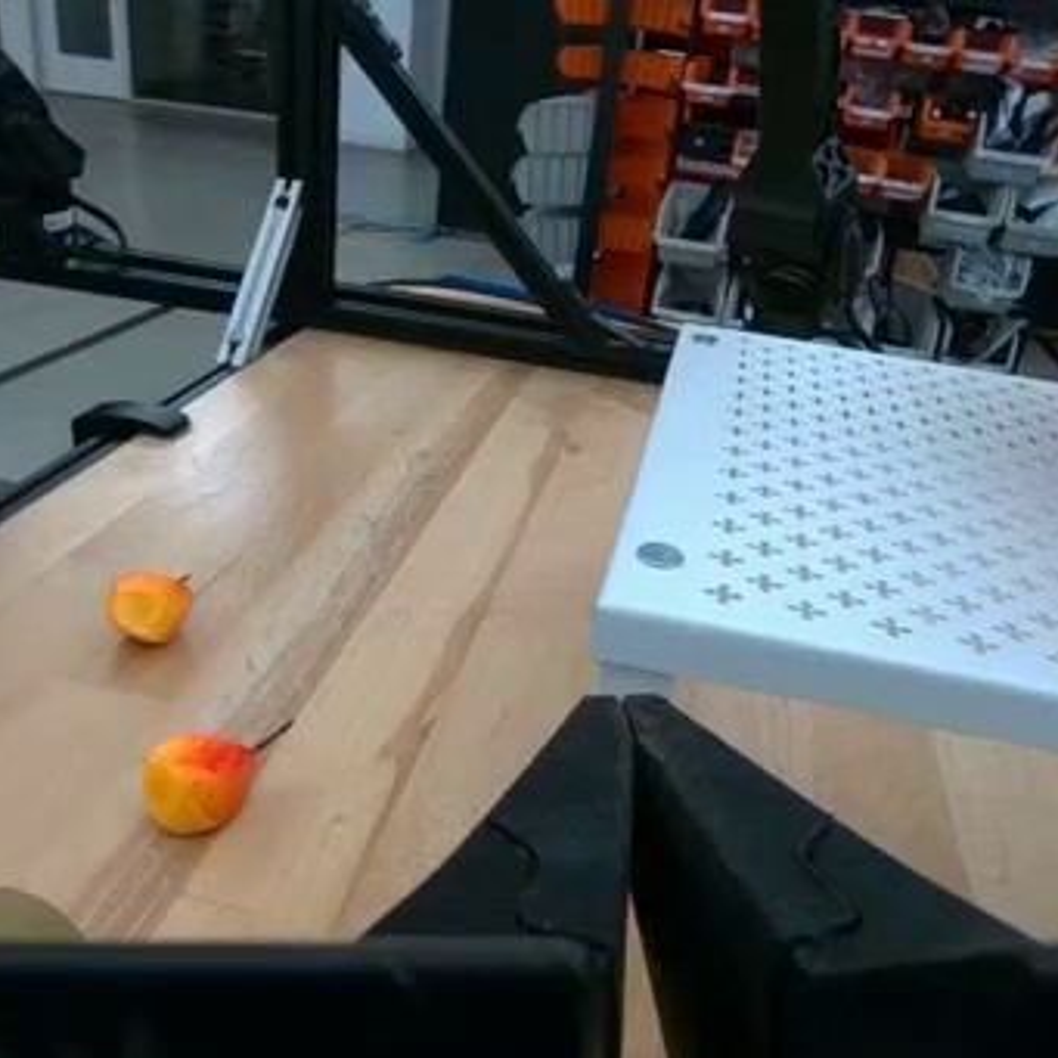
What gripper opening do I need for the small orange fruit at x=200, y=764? 3.1 centimetres
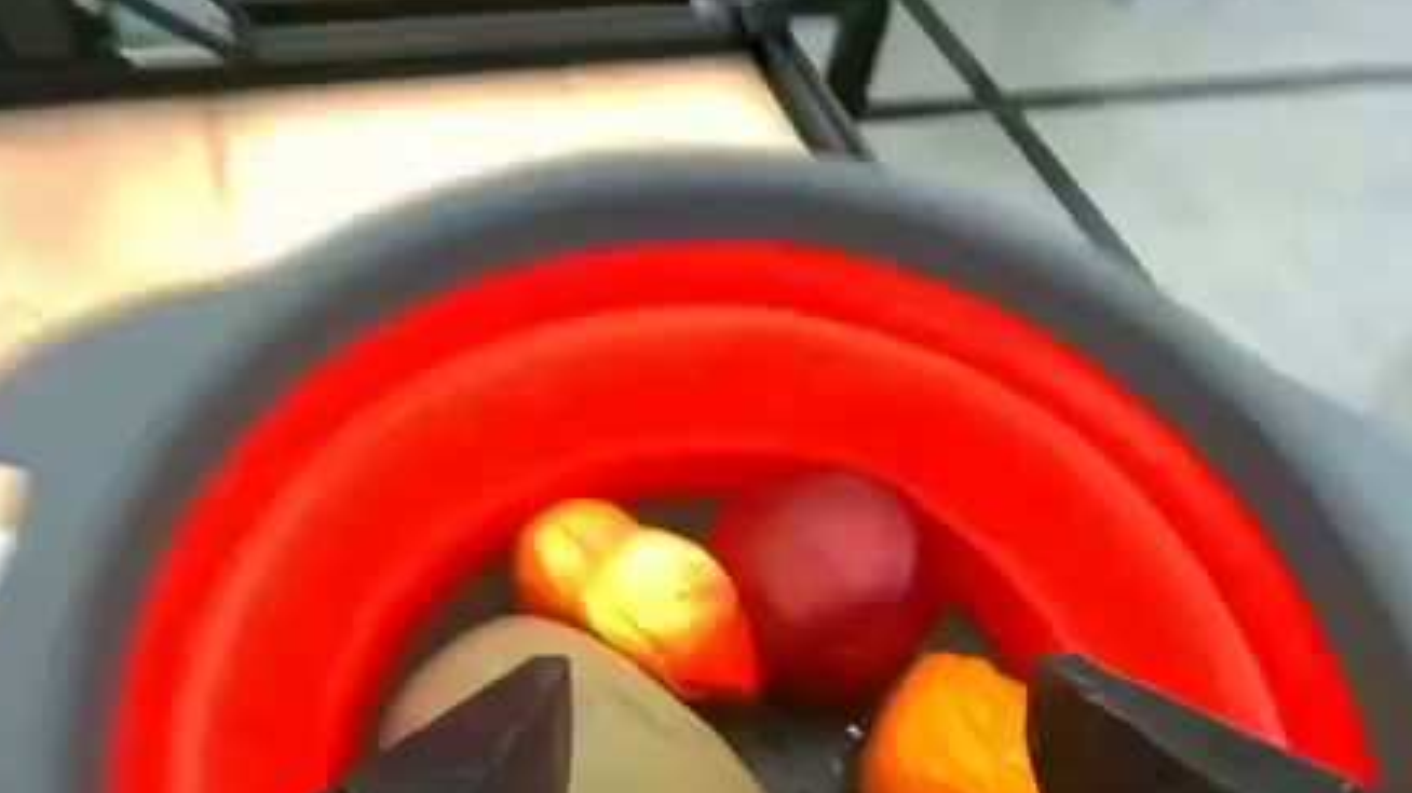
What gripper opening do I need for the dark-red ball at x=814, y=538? 3.6 centimetres
